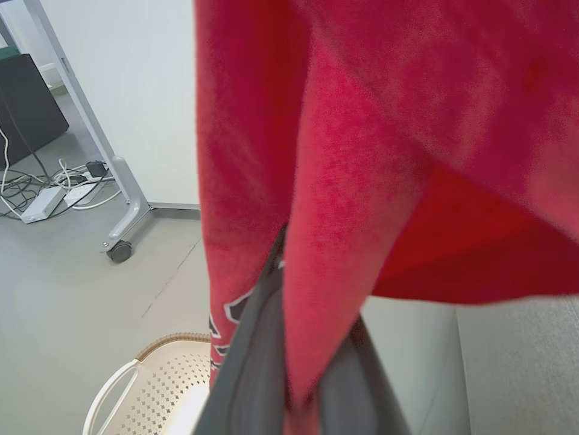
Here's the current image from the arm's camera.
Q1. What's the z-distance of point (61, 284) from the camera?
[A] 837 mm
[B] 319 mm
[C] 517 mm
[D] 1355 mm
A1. [A] 837 mm

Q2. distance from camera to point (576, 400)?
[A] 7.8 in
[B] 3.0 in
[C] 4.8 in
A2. [A] 7.8 in

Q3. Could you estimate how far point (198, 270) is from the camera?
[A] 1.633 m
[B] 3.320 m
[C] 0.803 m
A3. [C] 0.803 m

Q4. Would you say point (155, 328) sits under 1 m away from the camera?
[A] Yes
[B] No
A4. [A] Yes

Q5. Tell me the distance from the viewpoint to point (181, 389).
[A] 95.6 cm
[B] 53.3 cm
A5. [B] 53.3 cm

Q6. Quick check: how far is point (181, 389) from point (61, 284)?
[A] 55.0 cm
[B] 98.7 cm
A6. [A] 55.0 cm

